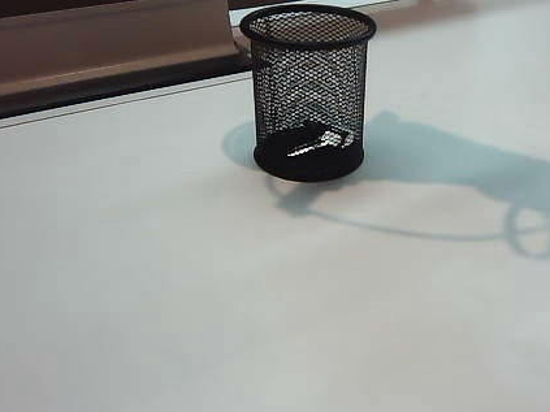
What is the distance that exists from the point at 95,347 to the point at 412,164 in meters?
0.253

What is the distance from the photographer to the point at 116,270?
0.342m

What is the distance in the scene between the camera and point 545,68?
0.585 metres

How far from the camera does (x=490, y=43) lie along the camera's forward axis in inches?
25.63

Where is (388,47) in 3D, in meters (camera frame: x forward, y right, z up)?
(0.649, 0.125, 0.175)

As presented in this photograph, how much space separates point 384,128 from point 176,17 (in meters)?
0.278

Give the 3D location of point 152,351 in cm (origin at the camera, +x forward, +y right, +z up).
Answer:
(28.9, -5.8, -7.0)

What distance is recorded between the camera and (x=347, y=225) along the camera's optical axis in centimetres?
36.9

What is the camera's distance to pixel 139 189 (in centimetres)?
41.7

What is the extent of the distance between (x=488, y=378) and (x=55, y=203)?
291mm

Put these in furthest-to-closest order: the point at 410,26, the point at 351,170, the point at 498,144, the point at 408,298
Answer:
1. the point at 410,26
2. the point at 498,144
3. the point at 351,170
4. the point at 408,298

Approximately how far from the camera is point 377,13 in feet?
2.484

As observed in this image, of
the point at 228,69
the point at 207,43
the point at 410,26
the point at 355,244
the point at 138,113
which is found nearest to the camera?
the point at 355,244

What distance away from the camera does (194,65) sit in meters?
0.617

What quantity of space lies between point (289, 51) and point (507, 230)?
17.7 cm

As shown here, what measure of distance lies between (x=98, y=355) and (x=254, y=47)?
215 millimetres

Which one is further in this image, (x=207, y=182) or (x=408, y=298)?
(x=207, y=182)

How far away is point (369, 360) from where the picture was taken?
27.4 cm

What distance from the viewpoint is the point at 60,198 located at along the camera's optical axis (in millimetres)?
411

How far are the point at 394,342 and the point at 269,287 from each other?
7.6 centimetres

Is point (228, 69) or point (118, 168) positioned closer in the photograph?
point (118, 168)

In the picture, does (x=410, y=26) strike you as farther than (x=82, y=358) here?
Yes

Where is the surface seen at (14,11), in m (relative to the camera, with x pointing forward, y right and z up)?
(0.603, -0.245, 0.185)
